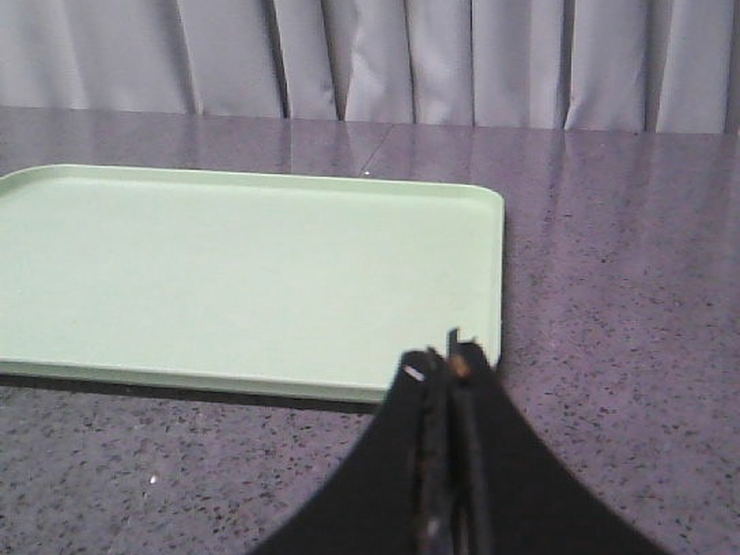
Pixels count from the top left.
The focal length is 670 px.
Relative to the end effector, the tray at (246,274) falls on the left.
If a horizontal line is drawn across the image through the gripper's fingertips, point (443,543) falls below it.
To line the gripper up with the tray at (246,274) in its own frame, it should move 4.4 in left and 3.8 in down.
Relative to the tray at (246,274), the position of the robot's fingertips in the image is lower.
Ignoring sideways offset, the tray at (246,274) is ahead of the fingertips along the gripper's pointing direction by 9.9 in.
